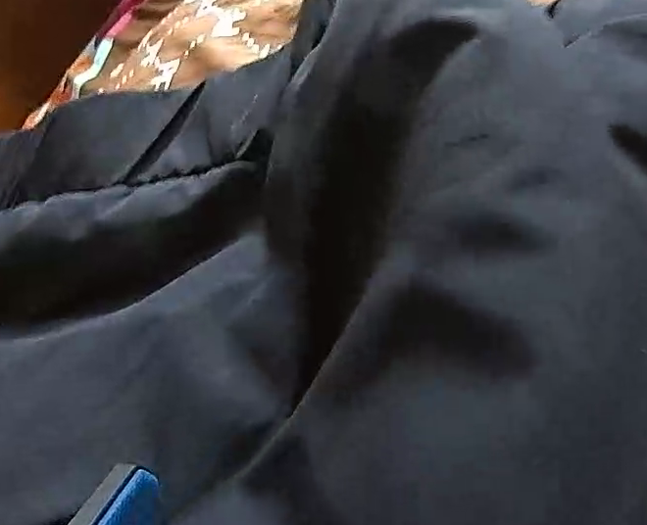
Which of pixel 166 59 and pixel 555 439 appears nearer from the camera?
pixel 555 439

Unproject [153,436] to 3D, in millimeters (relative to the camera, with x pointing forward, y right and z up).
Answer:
(139, -42, -41)

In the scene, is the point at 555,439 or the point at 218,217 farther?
the point at 218,217

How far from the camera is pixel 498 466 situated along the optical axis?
0.08 m

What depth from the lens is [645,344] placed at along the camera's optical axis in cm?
8.1

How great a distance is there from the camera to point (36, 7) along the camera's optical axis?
1169 mm

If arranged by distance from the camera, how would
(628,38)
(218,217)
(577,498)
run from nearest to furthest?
(577,498) → (628,38) → (218,217)

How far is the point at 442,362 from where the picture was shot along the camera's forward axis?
9.1 centimetres

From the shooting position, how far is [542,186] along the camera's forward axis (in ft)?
0.30

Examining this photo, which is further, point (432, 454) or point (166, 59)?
point (166, 59)

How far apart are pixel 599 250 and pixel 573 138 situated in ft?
0.07

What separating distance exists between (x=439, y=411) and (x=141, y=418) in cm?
8.6

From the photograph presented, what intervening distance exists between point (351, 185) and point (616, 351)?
68mm

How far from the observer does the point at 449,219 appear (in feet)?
0.32

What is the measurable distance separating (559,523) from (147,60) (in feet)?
1.73

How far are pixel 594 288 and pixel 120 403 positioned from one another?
11.9 centimetres

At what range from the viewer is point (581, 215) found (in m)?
0.09

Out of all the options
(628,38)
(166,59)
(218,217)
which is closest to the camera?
(628,38)

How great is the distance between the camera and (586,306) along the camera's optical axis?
83 mm

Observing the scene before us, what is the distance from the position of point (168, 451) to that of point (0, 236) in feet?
0.37

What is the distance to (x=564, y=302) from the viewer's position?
84 millimetres

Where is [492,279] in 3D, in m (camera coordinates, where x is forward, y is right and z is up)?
(0.089, 0.026, -0.003)

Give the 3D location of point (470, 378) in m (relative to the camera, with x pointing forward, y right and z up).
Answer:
(0.087, 0.022, -0.017)
